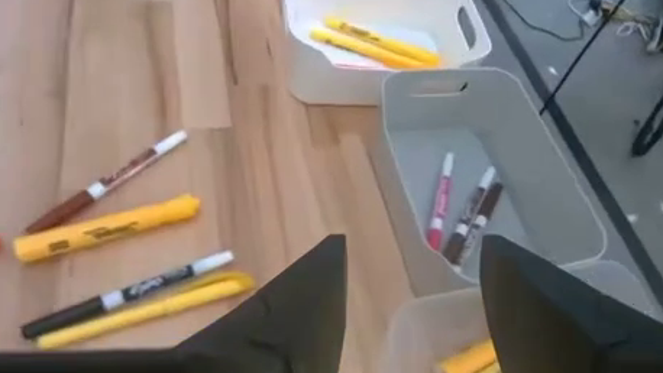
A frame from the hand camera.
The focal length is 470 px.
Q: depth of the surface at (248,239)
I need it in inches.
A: about 15.0 in
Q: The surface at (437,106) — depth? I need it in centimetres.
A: about 44.6 cm
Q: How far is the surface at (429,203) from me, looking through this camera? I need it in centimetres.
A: about 42.6 cm
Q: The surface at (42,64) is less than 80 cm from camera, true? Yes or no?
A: yes
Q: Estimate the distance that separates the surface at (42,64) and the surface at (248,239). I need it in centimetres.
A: about 25.2 cm
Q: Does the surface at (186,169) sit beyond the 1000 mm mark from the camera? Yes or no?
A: no
